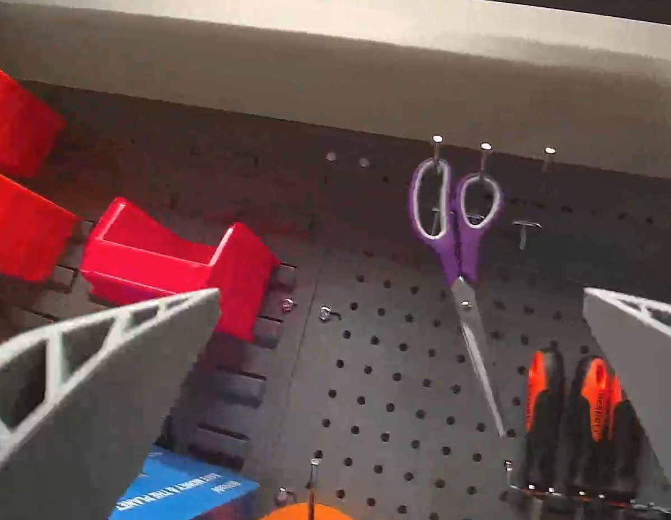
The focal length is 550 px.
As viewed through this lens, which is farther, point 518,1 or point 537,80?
point 537,80

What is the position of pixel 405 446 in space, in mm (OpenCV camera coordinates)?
(55, 154, 462)

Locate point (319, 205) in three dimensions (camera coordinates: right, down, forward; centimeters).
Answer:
(-1.8, -4.9, 53.4)

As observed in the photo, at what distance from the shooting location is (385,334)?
490 millimetres

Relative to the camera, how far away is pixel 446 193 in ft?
1.365

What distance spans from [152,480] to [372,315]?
0.214 meters

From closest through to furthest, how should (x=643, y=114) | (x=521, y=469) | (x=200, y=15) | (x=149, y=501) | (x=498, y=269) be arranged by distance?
(x=149, y=501) < (x=521, y=469) < (x=498, y=269) < (x=643, y=114) < (x=200, y=15)

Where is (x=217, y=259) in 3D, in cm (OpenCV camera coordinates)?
(-8.4, 0.1, 39.4)

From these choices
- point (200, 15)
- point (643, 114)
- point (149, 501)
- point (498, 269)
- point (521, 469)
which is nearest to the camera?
point (149, 501)

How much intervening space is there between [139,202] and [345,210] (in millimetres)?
214

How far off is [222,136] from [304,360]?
0.248m

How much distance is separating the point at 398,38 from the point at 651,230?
42.0 centimetres

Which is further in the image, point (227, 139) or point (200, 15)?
point (200, 15)

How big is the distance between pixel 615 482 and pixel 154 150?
52.7 centimetres

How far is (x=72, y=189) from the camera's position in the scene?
0.588m

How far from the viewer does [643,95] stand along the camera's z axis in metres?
0.620

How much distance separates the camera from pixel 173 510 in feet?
1.108

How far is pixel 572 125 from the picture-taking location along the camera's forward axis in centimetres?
62.8

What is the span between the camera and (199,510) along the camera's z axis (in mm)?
356

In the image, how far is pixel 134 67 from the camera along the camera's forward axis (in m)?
0.768

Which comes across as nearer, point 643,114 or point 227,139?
point 227,139

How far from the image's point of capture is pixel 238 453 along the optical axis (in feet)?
1.588

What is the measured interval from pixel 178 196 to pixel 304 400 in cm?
23.8
